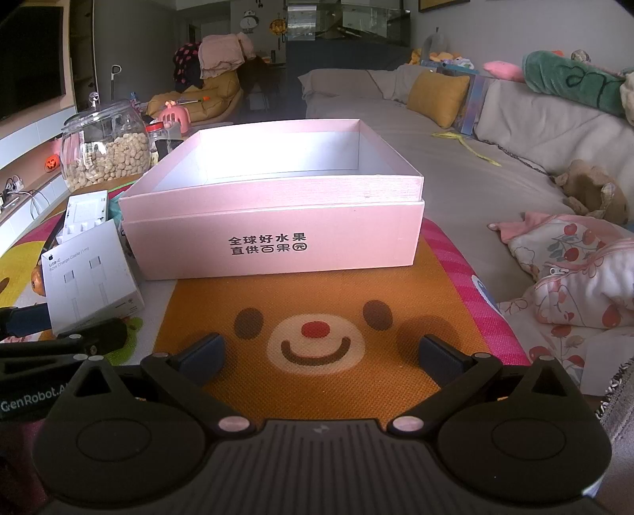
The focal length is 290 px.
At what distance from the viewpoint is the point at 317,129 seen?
12.39 inches

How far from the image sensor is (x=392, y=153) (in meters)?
0.21

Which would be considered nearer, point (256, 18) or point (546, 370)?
point (546, 370)

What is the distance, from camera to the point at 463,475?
0.124 ft

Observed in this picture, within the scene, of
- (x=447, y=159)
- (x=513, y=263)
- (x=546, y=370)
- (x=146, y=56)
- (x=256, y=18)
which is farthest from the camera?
(x=256, y=18)

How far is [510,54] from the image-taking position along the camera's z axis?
34.25 inches

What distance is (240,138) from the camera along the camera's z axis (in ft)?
1.01

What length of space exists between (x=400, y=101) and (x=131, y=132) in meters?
1.60

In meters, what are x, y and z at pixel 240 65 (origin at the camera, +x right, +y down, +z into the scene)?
(-0.730, -1.809, 2.124)

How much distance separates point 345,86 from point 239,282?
76.92 inches

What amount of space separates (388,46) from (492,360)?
2.41m

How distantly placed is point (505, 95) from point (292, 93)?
1.54 metres

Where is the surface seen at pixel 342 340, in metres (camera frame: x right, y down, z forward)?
(0.011, 0.039, 0.155)

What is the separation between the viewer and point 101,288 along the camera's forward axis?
14.5 cm

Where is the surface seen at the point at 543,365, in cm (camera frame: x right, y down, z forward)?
(6.8, 3.0, 6.8)

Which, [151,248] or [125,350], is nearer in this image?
[125,350]

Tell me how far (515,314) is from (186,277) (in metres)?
0.30

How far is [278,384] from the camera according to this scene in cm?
13.4

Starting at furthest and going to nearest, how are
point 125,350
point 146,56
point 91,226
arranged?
1. point 146,56
2. point 91,226
3. point 125,350

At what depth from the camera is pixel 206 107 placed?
5.554 feet

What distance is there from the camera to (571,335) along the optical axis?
0.19 metres

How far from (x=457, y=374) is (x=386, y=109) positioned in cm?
142.6
